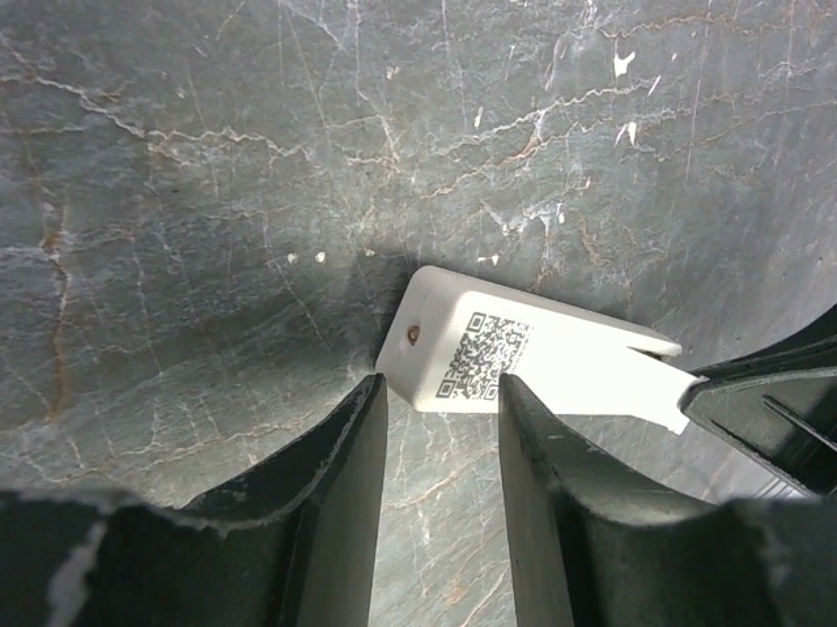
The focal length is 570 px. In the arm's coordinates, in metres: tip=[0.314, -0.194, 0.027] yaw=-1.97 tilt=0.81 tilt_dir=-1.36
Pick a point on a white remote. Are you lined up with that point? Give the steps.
White remote: pixel (475, 329)
Spot straight below the gripper: (441, 385)
Gap right in the image: about 0.009 m
Gap up in the image: about 0.015 m
Image right, in the arm's axes = (cos(yaw), sin(yaw)) = (cos(-1.97), sin(-1.97)) = (-0.389, -0.921)
Image up, in the arm's axes = (-sin(yaw), cos(yaw)) = (0.921, -0.389)
Move = gap right * image right + gap up * image up = 0.009 * (-0.389, -0.921) + 0.015 * (0.921, -0.389) = (0.010, -0.014) m
New position = tip + move = (0.314, -0.194) + (0.010, -0.014) = (0.324, -0.208) m
Distance to move = sqrt(0.010^2 + (-0.014)^2) = 0.017 m
Lined up (within 0.02 m)? 0.017 < 0.02, so yes
